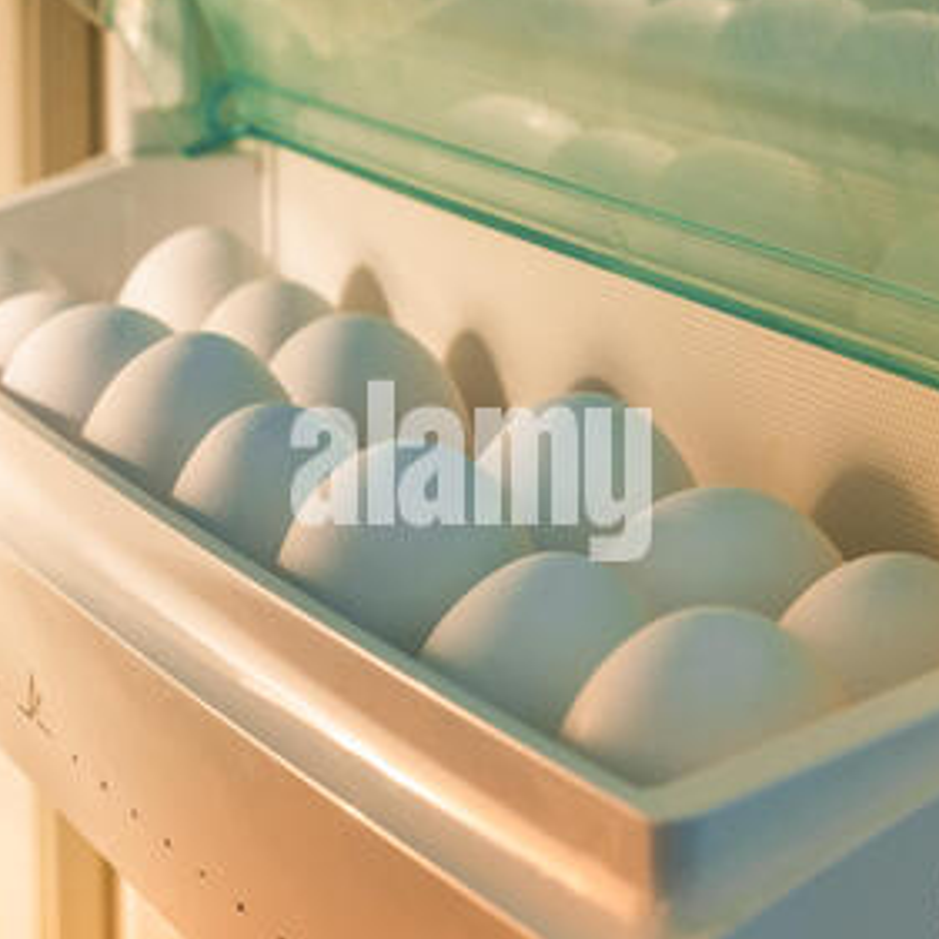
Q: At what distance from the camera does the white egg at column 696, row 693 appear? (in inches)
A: 21.0
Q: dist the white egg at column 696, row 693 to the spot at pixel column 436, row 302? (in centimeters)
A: 27.6
